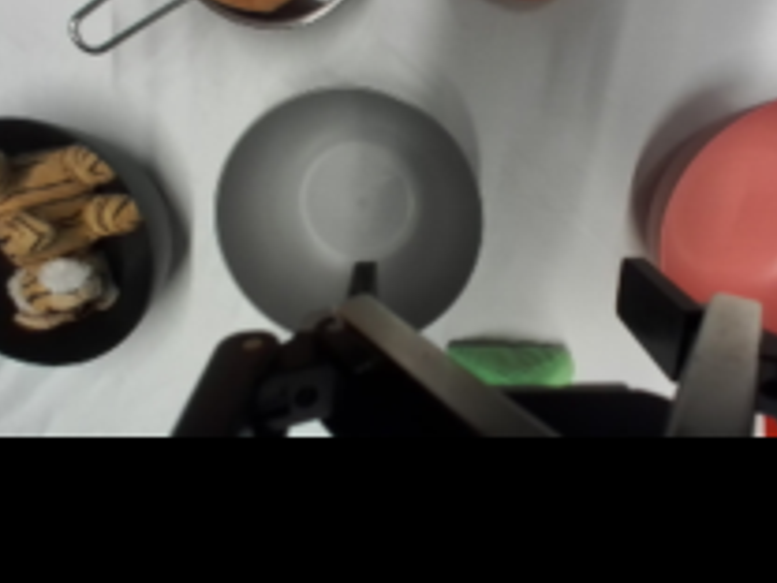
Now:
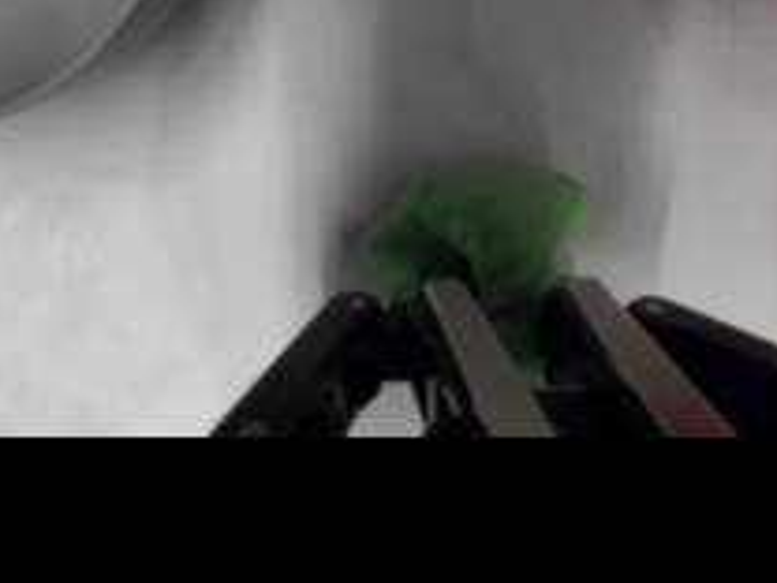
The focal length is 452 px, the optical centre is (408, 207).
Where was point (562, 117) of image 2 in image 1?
[572, 334]
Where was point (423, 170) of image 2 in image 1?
[505, 346]
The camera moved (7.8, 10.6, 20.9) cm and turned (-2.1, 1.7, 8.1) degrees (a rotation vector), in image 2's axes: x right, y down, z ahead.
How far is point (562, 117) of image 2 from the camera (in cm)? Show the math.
Same point in image 1: (572, 334)
Lens distortion: small
Without the rotation = (572, 334) rotated by (2.1, -1.7, -8.1) degrees = (570, 292)
Disparity in y = 292 - 117 = 175 px
Pixels from centre = 292 - 207 = 85 px
Depth = (focal length × move down - pixels from centre × move ahead) / disparity = (452 × 10.6 - 85 × 20.9) / 175 = (4791.2 - 1776.5) / 175 = 3014.7 / 175 = 17.2 cm
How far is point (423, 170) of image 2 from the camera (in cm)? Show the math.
Same point in image 1: (505, 346)
Lens distortion: small
Without the rotation = (505, 346) rotated by (2.1, -1.7, -8.1) degrees = (507, 313)
Disparity in y = 313 - 170 = 143 px
Pixels from centre = 313 - 207 = 106 px
Depth = (focal length × move down - pixels from centre × move ahead) / disparity = (452 × 10.6 - 106 × 20.9) / 143 = (4791.2 - 2215.4) / 143 = 2575.8 / 143 = 18.0 cm
